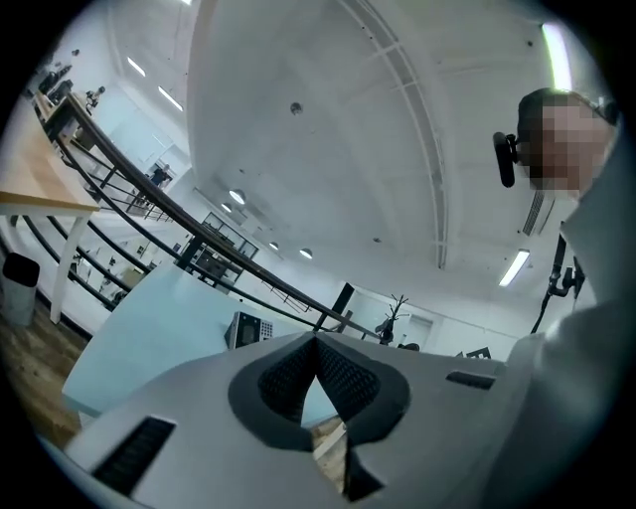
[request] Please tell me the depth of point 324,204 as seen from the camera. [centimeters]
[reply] roughly 406.7 centimeters
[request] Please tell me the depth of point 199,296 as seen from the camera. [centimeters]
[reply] roughly 55.2 centimeters
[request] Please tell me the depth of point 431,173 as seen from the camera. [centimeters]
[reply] roughly 183.5 centimeters
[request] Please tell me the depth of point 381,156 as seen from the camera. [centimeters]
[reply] roughly 227.8 centimeters
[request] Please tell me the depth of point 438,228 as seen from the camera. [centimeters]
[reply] roughly 262.1 centimeters
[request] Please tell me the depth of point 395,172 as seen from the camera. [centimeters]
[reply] roughly 239.2 centimeters
